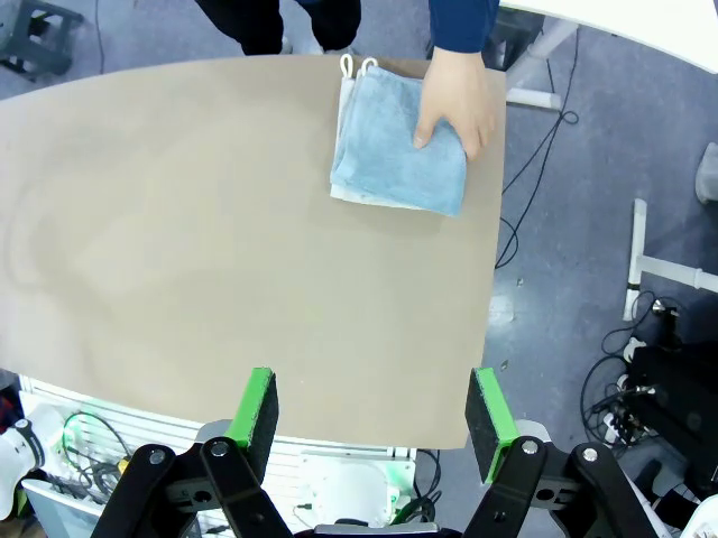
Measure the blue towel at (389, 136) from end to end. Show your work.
Actual size ≈ 16.5 cm
Edges: (342, 125), (464, 153)
Size in the image = √((464 − 342)² + (153 − 125)²) = 125 px
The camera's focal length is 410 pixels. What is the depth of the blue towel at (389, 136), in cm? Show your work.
Depth = focal length × actual size / size in the image = 410 × 16.5 / 125 = 54.1 cm
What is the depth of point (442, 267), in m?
0.57
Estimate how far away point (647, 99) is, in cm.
130.1
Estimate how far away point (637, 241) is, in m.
1.37
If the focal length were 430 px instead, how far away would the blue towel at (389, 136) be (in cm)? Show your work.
Depth = focal length × actual size / size in the image = 430 × 16.5 / 125 = 56.8 cm
